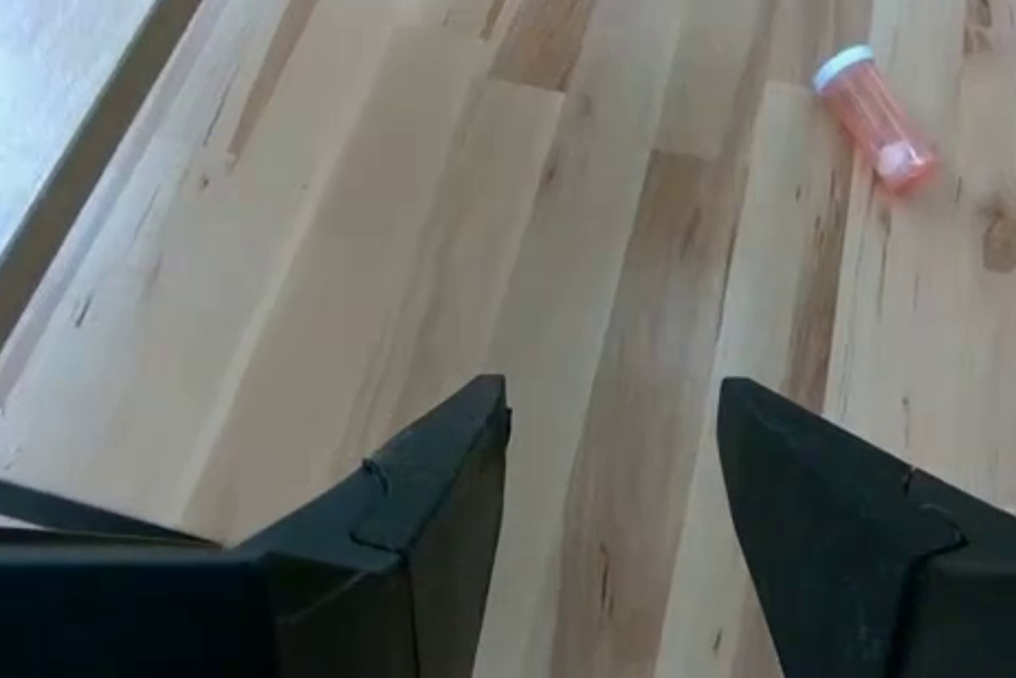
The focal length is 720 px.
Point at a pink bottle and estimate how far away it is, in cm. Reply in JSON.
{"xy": [852, 84], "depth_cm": 30.4}
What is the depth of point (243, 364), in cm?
27.8
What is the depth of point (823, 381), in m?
0.273
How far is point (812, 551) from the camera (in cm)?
7.7
